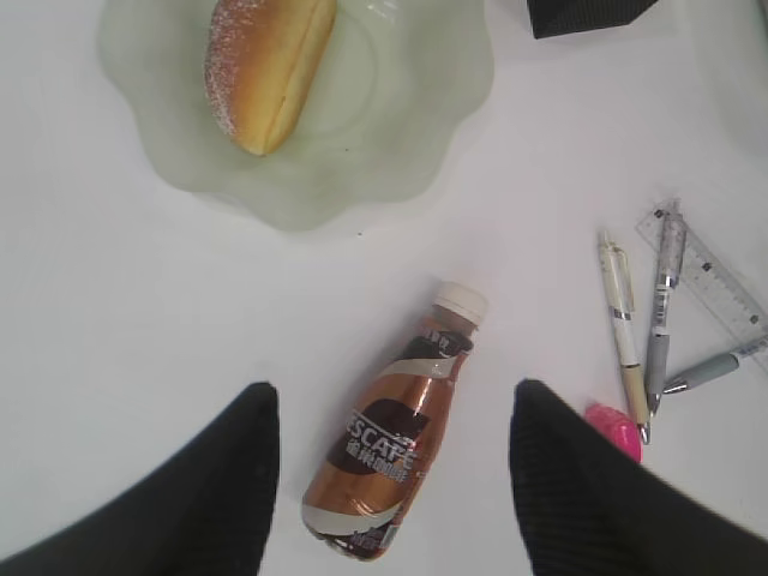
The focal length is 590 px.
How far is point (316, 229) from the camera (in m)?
0.381
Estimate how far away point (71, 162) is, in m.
0.363
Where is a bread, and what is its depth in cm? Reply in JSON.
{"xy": [268, 42], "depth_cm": 32.2}
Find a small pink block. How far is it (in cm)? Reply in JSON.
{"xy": [609, 420], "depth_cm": 37.9}
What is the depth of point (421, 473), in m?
0.340
